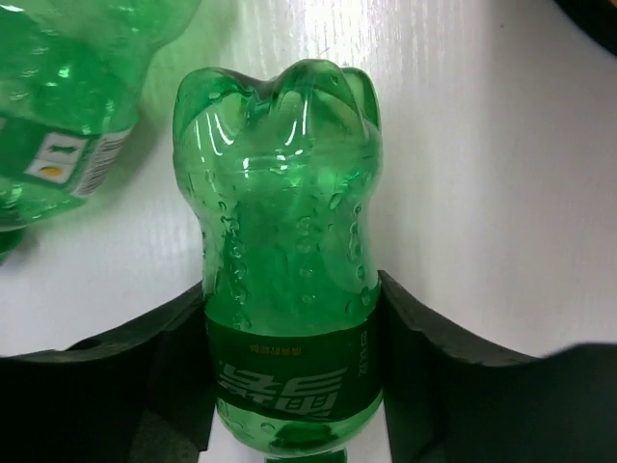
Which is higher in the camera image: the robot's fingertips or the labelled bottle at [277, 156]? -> the labelled bottle at [277, 156]
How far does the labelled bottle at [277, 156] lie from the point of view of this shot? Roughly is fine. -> 9 cm
